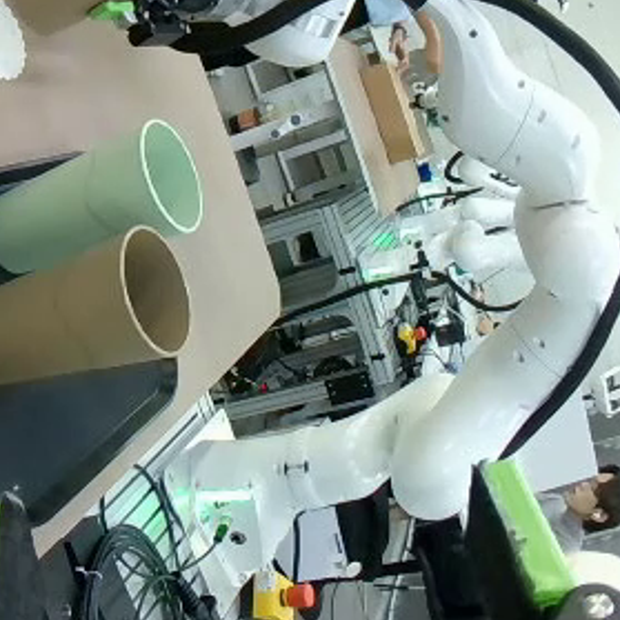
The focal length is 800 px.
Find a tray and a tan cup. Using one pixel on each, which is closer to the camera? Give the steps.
Tray: at (34, 438), depth ~ 61.4 cm
Tan cup: at (110, 307), depth ~ 48.7 cm
Depths: 48.7 < 61.4
Closer: tan cup
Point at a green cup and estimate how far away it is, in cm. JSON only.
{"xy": [138, 178], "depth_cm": 55.3}
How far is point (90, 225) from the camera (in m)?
0.583
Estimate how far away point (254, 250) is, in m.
1.172
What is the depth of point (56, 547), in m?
0.808
